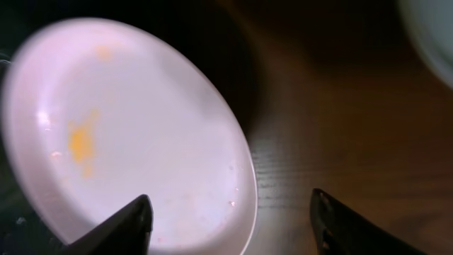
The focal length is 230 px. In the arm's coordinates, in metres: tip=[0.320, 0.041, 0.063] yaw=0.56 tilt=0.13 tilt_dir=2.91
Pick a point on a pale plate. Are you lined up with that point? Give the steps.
Pale plate: at (432, 28)
Going straight down, the gripper lands at: (234, 142)
Gap right in the picture ≈ 0.106 m
Gap up in the picture ≈ 0.074 m
Picture right, in the arm's axes = (cos(yaw), sin(yaw)) = (cos(0.56), sin(0.56)) = (0.847, 0.531)
Picture up, in the arm's axes = (-sin(yaw), cos(yaw)) = (-0.531, 0.847)
Move = gap right * picture right + gap up * picture up = 0.106 * (0.847, 0.531) + 0.074 * (-0.531, 0.847) = (0.050, 0.119) m
Goal = tip + move = (0.320, 0.041) + (0.050, 0.119) = (0.370, 0.160) m
Length of the move = sqrt(0.050^2 + 0.119^2) = 0.129 m
Lined up (within 0.02 m)? 0.129 >= 0.02, so no
